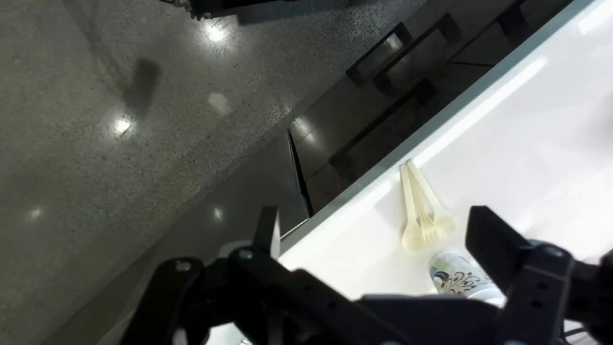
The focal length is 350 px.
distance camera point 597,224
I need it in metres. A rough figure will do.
0.58m.
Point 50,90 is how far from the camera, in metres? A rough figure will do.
1.26m.
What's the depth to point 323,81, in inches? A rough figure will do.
53in.
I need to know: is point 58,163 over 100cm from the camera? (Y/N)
Y.
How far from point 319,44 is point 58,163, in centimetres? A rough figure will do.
110cm.
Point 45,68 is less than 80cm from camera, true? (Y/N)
N.
